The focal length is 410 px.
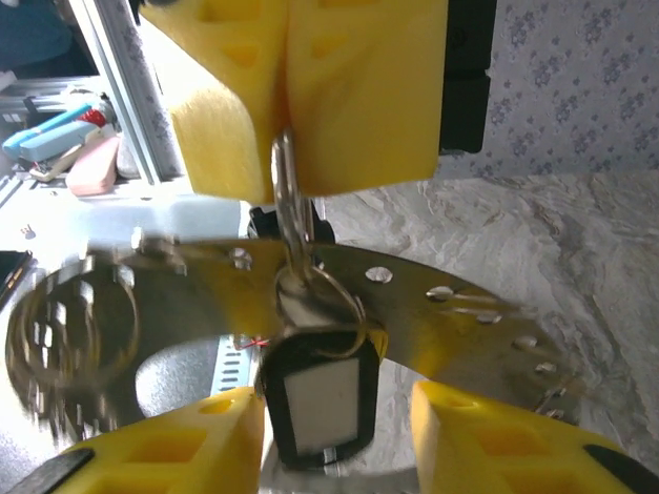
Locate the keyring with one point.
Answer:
[293, 222]

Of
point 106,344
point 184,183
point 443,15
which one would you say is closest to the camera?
point 443,15

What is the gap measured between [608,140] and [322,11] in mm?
870

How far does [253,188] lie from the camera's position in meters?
0.06

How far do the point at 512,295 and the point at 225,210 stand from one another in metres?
0.45

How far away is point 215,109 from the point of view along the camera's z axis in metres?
0.06

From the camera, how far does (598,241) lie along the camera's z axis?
0.59 metres

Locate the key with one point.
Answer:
(316, 400)

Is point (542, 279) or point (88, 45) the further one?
point (88, 45)

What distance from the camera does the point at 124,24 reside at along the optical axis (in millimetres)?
587

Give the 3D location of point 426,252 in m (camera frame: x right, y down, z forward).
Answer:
(0.138, 0.008, 0.583)

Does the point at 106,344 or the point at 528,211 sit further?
the point at 528,211

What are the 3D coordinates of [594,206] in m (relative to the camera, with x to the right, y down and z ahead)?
(0.424, -0.065, 0.648)

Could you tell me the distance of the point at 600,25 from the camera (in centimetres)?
61.2

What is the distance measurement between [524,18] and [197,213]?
582 millimetres

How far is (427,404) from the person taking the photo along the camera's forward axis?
7.9 centimetres

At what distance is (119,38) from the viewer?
0.60 meters

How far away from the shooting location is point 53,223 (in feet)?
2.17

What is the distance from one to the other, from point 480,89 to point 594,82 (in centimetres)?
71.2
